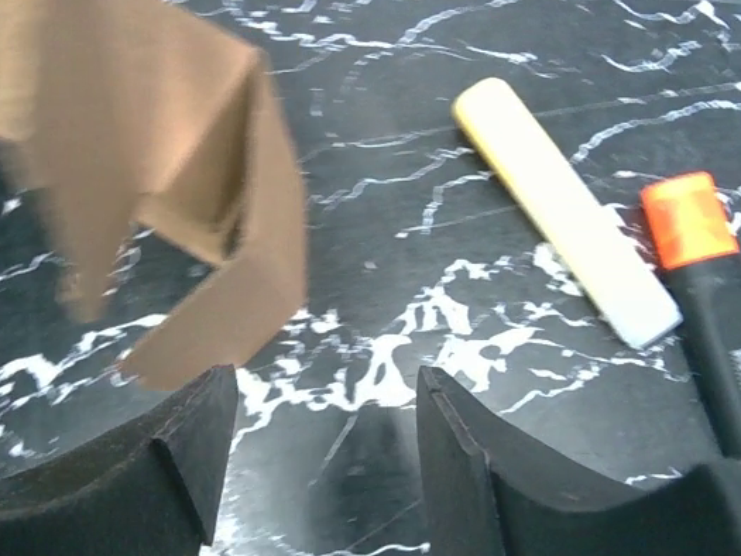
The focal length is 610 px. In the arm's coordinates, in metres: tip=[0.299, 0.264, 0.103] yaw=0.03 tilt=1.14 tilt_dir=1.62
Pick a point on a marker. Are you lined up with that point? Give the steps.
Marker: at (737, 378)
Where the gripper would land if lowered vertically: (339, 412)
Offset right in the image ≈ 0.142 m
Offset up in the image ≈ 0.009 m
Image right, in the arm's axes = (cos(yaw), sin(yaw)) = (cos(0.03), sin(0.03)) = (1.000, 0.030)
Image up, in the arm's axes = (-sin(yaw), cos(yaw)) = (-0.030, 1.000)
Move = offset right × image right + offset up × image up = 0.142 × (1.000, 0.030) + 0.009 × (-0.030, 1.000) = (0.142, 0.013) m
Goal = tip + move = (0.299, 0.264) + (0.142, 0.013) = (0.441, 0.277) m
Distance to move = √(0.142² + 0.013²) = 0.143 m
Lined up (within 0.02 m)? 0.143 ≥ 0.02, so no
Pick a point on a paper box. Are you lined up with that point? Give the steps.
Paper box: at (117, 95)
Where the gripper would land if lowered vertically: (339, 412)
Offset right in the image ≈ -0.052 m
Offset up in the image ≈ 0.073 m
Image right, in the arm's axes = (cos(yaw), sin(yaw)) = (cos(0.03), sin(0.03)) = (1.000, 0.030)
Image up, in the arm's axes = (-sin(yaw), cos(yaw)) = (-0.030, 1.000)
Move = offset right × image right + offset up × image up = -0.052 × (1.000, 0.030) + 0.073 × (-0.030, 1.000) = (-0.054, 0.071) m
Goal = tip + move = (0.299, 0.264) + (-0.054, 0.071) = (0.245, 0.335) m
Distance to move = √((-0.054)² + 0.071²) = 0.089 m
Lined up (within 0.02 m)? 0.089 ≥ 0.02, so no
